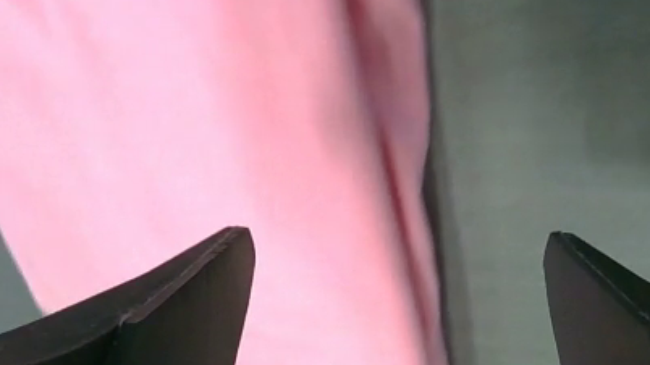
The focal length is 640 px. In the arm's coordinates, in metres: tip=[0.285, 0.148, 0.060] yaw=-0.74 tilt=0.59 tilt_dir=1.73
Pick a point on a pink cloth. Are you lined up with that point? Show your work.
Pink cloth: pixel (154, 23)
Spot straight below the gripper: (469, 163)
Offset right in the picture ≈ -0.101 m
Offset up in the picture ≈ 0.031 m
Picture right, in the arm's axes = (cos(yaw), sin(yaw)) = (cos(-0.74), sin(-0.74)) = (0.738, -0.674)
Picture up, in the arm's axes = (-sin(yaw), cos(yaw)) = (0.674, 0.738)
Move = offset right × picture right + offset up × picture up = -0.101 × (0.738, -0.674) + 0.031 × (0.674, 0.738) = (-0.054, 0.091) m
Goal = tip + move = (0.285, 0.148) + (-0.054, 0.091) = (0.231, 0.239) m
Distance to move = √((-0.054)² + 0.091²) = 0.106 m
Lined up (within 0.02 m)? 0.106 ≥ 0.02, so no
